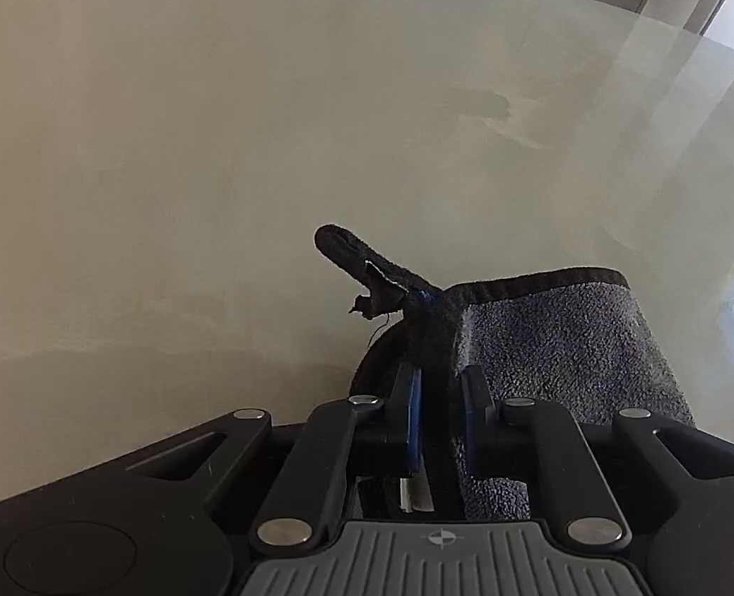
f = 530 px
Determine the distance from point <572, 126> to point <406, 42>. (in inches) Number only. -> 5.6
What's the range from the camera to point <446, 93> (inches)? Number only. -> 13.5
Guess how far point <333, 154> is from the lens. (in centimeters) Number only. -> 28.8
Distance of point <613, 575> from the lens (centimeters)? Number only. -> 5.1
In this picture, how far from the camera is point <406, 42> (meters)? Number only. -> 0.372
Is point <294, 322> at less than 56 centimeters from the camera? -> yes
